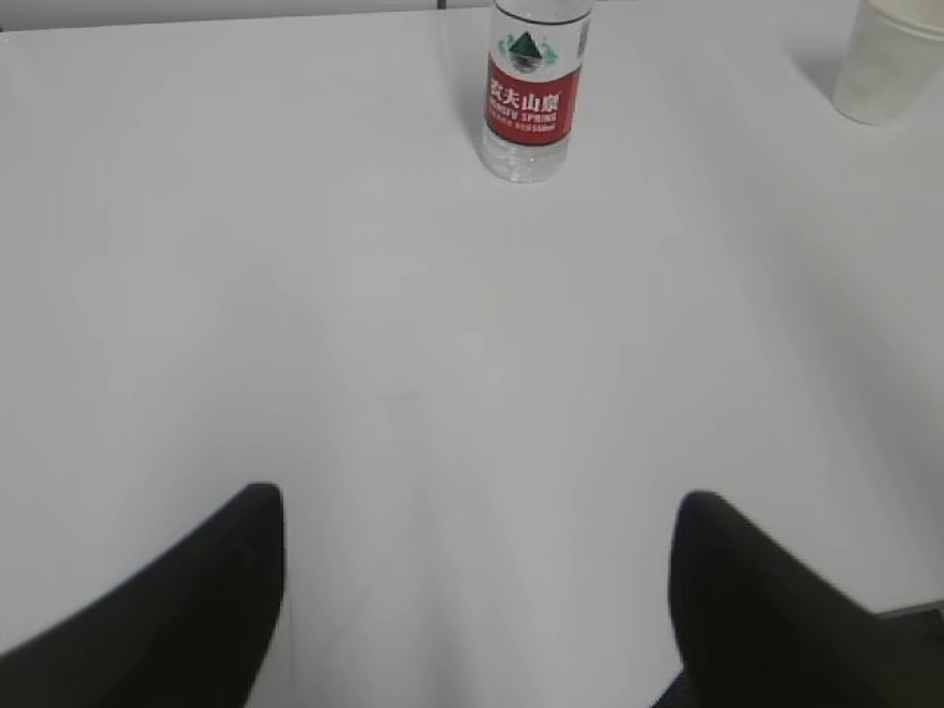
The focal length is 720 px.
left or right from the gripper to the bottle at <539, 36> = right
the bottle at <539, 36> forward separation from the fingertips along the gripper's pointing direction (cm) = 35.8
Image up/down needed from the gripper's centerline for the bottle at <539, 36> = up
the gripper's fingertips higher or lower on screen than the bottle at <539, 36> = lower
